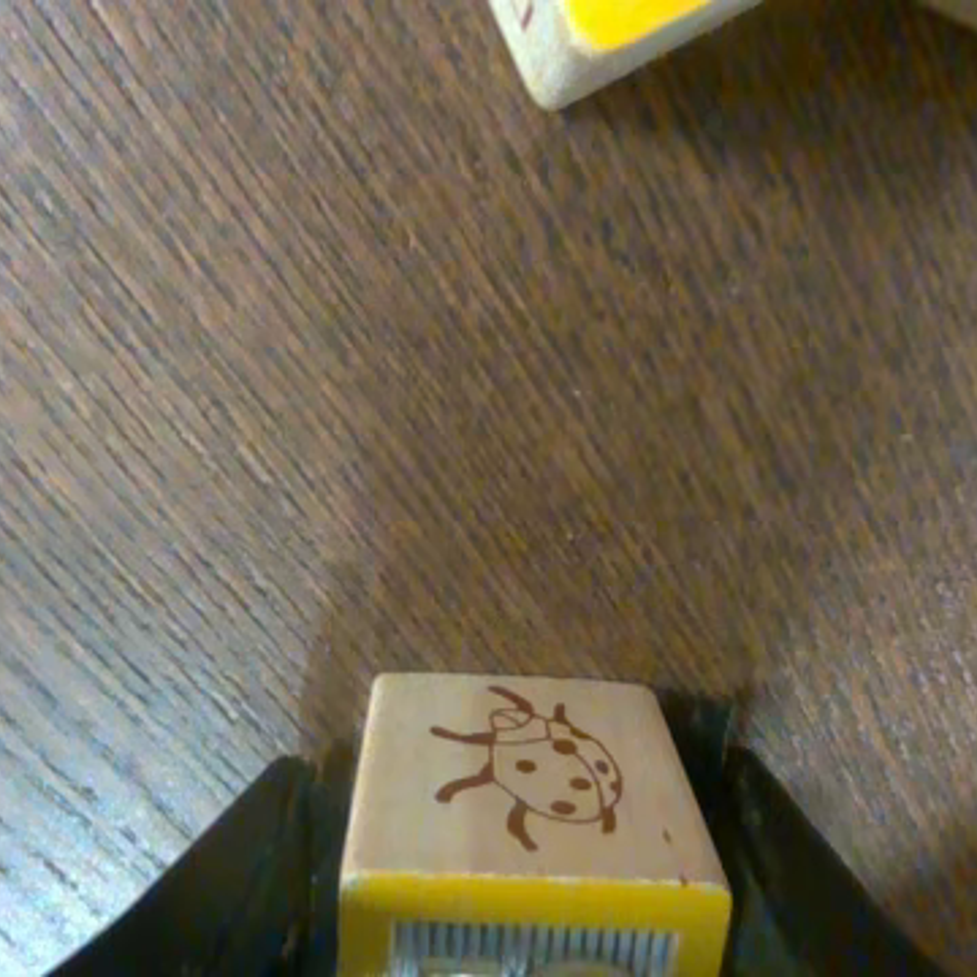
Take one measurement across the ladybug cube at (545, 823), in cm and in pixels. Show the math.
Physical size ≈ 3.0 cm
Opposite edges: (351, 823), (704, 823)
Apparent size = 704 - 351 = 353 px
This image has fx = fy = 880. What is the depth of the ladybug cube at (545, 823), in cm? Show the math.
Distance from the camera = focal length × physical size / apparent size = 880 × 3.0 / 353 = 7.5 cm
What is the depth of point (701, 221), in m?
0.082
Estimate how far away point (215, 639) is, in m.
0.094
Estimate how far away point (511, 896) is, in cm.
6.8
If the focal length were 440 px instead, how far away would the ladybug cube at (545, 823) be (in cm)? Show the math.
Distance from the camera = focal length × physical size / apparent size = 440 × 3.0 / 353 = 3.7 cm
